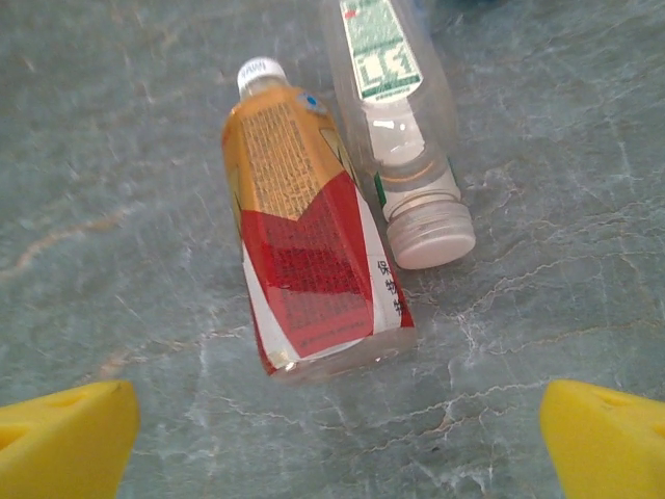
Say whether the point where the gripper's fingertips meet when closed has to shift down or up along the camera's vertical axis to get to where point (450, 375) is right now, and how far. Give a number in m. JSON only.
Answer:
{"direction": "down", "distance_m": 0.029}

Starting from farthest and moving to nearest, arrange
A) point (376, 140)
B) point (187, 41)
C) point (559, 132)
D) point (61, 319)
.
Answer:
point (187, 41)
point (61, 319)
point (559, 132)
point (376, 140)

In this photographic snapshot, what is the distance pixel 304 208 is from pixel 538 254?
128 millimetres

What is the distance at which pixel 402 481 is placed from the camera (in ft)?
0.62

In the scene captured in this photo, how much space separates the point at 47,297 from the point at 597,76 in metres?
0.38

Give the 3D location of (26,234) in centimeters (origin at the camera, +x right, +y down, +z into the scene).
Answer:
(-22.4, -0.8, 29.1)

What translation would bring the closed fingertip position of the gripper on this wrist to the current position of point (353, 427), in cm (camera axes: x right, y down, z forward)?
(0.8, 5.6, 10.9)

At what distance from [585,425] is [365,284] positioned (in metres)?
0.09

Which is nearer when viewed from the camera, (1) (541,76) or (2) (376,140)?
(2) (376,140)

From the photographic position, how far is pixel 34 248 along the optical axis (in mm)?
284

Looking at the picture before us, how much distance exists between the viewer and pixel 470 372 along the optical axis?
0.658ft

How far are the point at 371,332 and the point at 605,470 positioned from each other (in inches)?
3.46

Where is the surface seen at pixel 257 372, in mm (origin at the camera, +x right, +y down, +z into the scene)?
(-44, 69, 222)

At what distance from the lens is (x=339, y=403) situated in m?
0.21

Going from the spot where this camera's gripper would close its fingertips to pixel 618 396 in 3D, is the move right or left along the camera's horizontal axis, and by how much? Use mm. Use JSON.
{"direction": "right", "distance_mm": 57}

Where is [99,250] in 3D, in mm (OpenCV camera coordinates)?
(-161, 3, 273)

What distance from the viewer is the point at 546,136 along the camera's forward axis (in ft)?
0.77

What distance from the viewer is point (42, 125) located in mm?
328

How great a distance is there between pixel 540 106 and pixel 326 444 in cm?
22.7

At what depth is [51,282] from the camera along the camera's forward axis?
0.27m

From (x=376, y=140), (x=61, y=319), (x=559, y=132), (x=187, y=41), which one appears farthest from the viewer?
(x=187, y=41)

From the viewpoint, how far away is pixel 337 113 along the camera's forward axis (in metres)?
0.27

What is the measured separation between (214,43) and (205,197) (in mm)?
138

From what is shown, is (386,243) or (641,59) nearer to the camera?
(386,243)

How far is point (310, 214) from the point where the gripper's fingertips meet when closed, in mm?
96

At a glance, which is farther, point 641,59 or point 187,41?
point 187,41

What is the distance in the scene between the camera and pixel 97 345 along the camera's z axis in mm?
248
